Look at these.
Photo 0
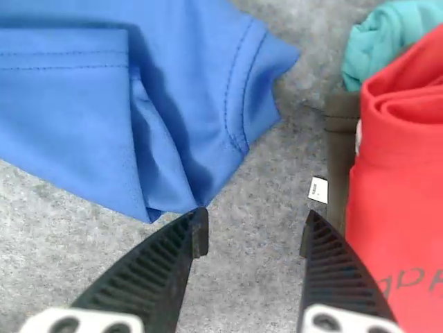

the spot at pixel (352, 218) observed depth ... 127 mm
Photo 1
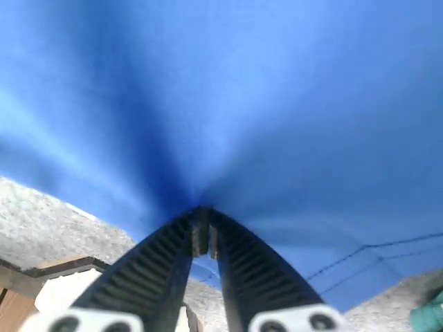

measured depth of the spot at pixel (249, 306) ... 81 mm
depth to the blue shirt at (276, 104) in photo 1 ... 108 mm
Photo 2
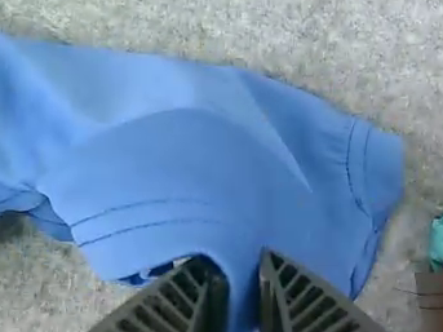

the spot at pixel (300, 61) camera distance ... 328 mm
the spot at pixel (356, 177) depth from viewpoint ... 272 mm
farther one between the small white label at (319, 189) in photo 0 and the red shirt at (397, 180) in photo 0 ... the small white label
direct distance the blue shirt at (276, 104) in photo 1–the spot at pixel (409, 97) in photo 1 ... 41 mm
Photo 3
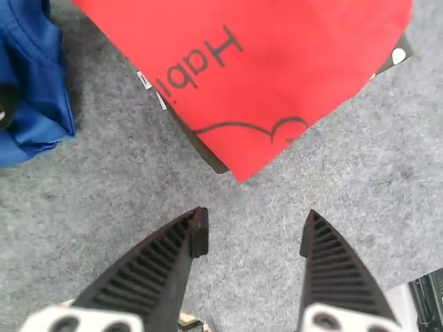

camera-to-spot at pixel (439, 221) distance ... 281 mm
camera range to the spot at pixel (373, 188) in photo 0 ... 111 mm
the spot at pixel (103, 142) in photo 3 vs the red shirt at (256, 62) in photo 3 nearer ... the red shirt at (256, 62) in photo 3
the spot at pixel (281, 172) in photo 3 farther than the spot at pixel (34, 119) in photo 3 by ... 58 mm
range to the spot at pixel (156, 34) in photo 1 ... 99 mm
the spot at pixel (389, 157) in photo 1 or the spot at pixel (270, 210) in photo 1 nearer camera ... the spot at pixel (389, 157) in photo 1
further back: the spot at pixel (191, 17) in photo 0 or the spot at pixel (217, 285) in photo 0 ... the spot at pixel (217, 285) in photo 0
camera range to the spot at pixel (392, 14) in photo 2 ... 333 mm
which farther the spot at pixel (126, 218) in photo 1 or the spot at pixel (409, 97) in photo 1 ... the spot at pixel (126, 218) in photo 1
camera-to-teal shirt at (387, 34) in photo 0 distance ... 136 mm
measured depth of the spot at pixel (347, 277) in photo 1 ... 163 mm
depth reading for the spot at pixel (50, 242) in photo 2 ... 314 mm
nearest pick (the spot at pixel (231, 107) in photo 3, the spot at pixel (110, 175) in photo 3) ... the spot at pixel (231, 107) in photo 3
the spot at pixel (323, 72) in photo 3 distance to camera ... 177 mm
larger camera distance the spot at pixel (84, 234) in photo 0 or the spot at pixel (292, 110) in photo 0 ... the spot at pixel (84, 234) in photo 0
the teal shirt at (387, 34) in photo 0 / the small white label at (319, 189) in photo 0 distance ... 87 mm
